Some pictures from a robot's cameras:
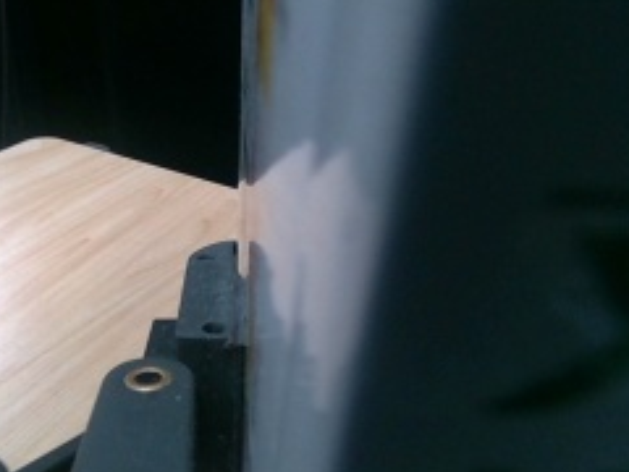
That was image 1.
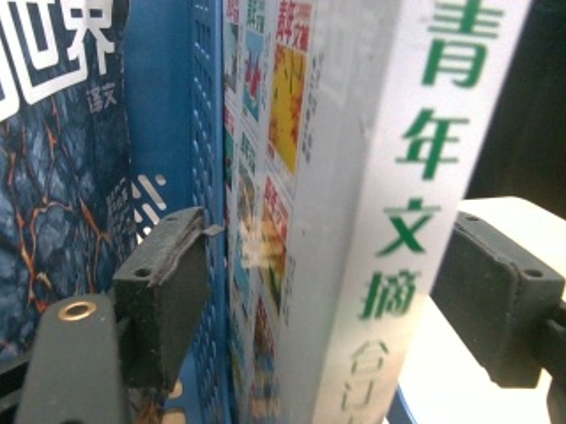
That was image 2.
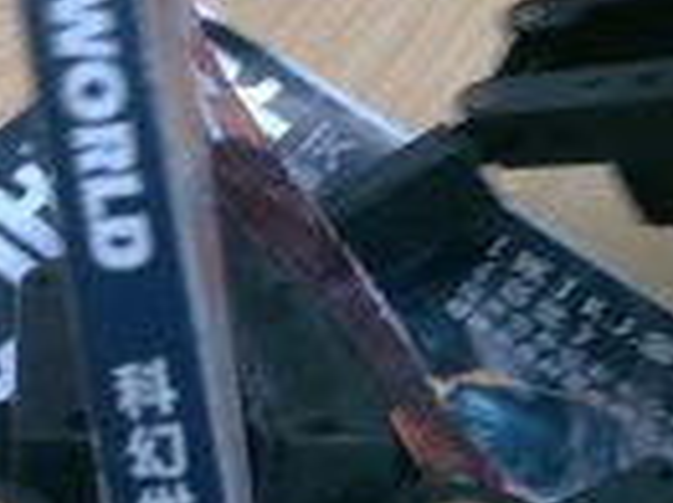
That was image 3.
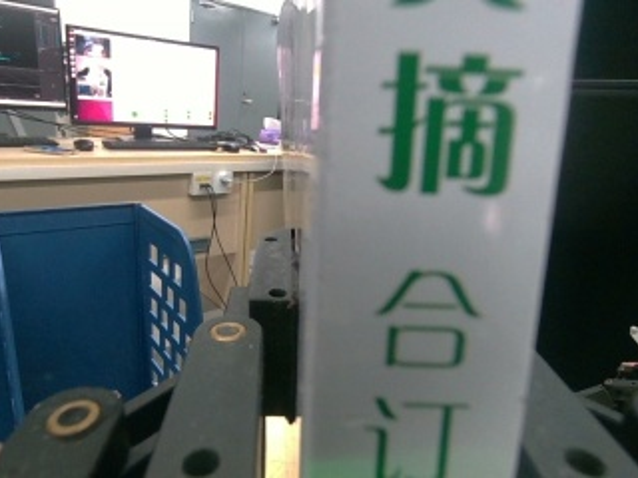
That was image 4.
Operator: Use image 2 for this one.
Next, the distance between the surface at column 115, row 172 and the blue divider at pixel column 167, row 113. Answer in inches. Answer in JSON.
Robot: {"estimate_in": 2.2}
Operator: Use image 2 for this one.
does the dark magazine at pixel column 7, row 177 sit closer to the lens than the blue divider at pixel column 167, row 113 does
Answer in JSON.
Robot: {"estimate": true}
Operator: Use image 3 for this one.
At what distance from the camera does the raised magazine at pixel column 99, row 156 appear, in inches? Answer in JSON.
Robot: {"estimate_in": 2.3}
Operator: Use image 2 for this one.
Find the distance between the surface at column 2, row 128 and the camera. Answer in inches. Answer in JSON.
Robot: {"estimate_in": 4.0}
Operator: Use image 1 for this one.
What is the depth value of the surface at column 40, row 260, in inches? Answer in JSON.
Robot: {"estimate_in": 14.9}
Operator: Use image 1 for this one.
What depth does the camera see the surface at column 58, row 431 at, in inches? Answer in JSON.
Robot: {"estimate_in": 10.2}
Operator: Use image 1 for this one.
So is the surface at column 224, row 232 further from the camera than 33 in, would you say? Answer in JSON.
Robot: {"estimate": false}
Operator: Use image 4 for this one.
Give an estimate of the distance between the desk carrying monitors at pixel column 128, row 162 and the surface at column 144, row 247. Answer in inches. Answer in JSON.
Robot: {"estimate_in": 50.8}
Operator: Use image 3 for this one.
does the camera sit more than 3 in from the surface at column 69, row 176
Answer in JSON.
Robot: {"estimate": false}
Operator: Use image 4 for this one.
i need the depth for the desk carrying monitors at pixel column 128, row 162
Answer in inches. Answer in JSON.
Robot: {"estimate_in": 55.8}
